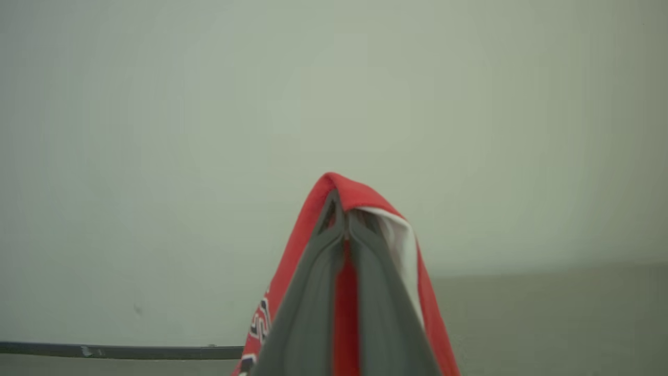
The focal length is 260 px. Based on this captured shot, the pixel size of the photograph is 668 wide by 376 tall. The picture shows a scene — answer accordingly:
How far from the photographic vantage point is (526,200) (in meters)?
0.60

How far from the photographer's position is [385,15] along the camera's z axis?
49.3 centimetres

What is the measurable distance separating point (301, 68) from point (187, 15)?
246 mm

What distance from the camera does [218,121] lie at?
558 millimetres

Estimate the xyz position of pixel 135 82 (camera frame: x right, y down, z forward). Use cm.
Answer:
(-42.4, -22.0, 53.5)

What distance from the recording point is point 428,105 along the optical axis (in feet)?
1.78

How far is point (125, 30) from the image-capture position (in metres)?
0.50

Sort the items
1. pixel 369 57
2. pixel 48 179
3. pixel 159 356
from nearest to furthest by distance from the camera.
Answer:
pixel 369 57 → pixel 48 179 → pixel 159 356

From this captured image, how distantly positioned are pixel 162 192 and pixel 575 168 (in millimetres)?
971

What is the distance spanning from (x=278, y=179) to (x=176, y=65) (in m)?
0.32

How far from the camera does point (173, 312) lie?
2.304 feet

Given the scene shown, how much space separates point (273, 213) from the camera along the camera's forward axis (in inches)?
24.37

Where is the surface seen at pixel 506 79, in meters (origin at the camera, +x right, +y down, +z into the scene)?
(0.357, -0.221, 0.523)

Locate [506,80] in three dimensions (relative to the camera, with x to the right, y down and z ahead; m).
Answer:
(0.357, -0.218, 0.524)

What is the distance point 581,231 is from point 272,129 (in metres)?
0.80

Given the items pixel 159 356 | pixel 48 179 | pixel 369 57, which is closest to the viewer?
pixel 369 57

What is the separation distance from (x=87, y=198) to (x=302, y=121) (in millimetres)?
565

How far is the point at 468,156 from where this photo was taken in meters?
0.57

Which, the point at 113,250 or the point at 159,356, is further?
the point at 159,356

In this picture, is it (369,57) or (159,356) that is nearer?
(369,57)

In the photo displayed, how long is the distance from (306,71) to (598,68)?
0.61 meters

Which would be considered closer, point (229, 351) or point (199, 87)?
point (199, 87)

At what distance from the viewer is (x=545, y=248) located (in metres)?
0.64
